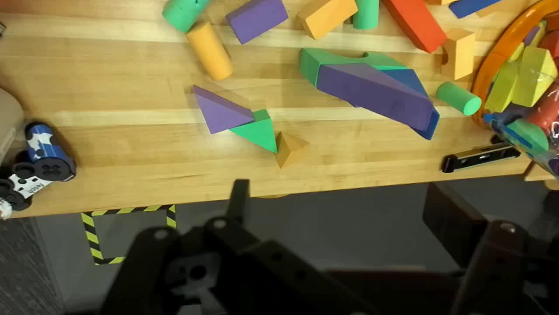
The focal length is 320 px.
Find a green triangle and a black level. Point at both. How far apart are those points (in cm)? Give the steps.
Green triangle: pixel (259, 131), depth ≈ 53.1 cm
Black level: pixel (480, 157), depth ≈ 74.6 cm
Difference across the image ≈ 50.2 cm
Depth difference = 74.6 − 53.1 = 21.5 cm
Straight-line distance = √(difference across the image² + depth difference²) = √(50.2² + 21.5²) = 54.6 cm
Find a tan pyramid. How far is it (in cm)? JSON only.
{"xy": [288, 148], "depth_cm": 53.8}
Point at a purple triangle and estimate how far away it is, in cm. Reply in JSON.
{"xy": [220, 109], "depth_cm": 49.5}
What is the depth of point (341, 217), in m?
2.10
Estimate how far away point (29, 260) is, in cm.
171.7
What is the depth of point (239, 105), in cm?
52.8
